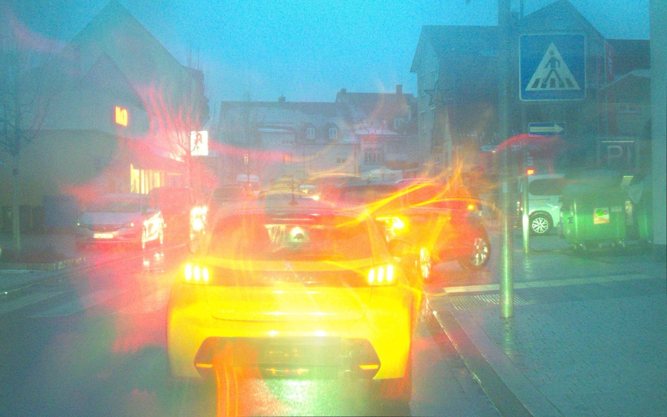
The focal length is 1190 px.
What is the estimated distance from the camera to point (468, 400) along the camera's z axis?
882 cm

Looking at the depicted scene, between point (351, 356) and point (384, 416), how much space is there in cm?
44

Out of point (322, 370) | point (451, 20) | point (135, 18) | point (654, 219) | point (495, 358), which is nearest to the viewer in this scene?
point (322, 370)

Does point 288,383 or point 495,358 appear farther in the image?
point 495,358

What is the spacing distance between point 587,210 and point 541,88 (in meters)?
11.4

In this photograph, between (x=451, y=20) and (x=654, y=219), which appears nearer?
(x=451, y=20)

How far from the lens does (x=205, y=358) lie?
7679mm

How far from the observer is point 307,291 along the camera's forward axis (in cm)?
769

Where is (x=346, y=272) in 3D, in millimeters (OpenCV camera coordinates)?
(102, 439, 7726)

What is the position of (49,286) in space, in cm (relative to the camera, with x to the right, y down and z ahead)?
(-469, 136, 1985)

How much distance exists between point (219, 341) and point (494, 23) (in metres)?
6.84

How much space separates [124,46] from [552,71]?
65476 millimetres

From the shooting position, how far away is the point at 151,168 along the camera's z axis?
161 ft

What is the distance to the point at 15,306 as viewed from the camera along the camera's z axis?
16410 mm

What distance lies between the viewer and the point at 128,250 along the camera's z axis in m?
30.3

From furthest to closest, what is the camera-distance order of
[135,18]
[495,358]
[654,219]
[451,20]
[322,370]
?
1. [135,18]
2. [654,219]
3. [451,20]
4. [495,358]
5. [322,370]

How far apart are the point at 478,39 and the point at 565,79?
1.06 m

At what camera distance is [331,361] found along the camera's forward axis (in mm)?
7589

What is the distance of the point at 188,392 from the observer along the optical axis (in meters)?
7.65

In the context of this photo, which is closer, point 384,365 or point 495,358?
point 384,365

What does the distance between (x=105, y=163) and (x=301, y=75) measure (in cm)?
3589

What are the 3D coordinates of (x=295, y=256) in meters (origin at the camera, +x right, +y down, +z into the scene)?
(-0.23, 0.34, 7.76)

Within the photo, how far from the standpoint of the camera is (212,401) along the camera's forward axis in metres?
7.59
